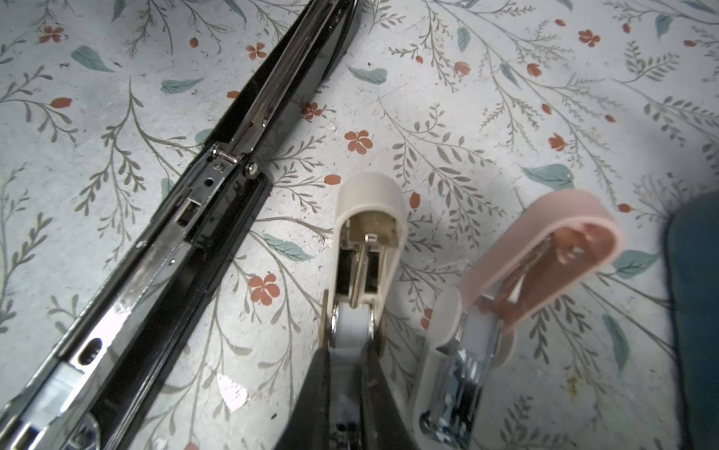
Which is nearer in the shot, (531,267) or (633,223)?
(531,267)

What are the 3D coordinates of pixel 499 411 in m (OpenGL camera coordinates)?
(0.073, -0.085, -0.119)

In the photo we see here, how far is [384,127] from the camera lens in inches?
6.29

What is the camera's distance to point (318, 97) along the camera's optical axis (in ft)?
0.54

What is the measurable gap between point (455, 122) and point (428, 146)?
0.084 feet

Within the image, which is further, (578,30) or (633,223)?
(578,30)

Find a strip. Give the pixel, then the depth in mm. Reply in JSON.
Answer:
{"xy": [352, 325], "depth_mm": 98}

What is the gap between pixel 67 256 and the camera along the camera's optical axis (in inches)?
5.03

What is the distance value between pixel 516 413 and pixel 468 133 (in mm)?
144

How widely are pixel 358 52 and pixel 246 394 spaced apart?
0.657 ft

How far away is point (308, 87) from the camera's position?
14.8cm

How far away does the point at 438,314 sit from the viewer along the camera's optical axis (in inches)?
4.71

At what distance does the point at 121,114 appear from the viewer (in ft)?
0.50

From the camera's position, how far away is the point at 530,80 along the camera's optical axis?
6.99 inches

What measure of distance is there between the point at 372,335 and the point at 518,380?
8.4 cm

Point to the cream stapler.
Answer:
[372, 195]

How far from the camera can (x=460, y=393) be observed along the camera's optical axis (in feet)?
0.34

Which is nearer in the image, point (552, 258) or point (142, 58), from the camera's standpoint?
point (552, 258)

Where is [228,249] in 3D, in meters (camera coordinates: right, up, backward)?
(-0.059, -0.014, -0.126)
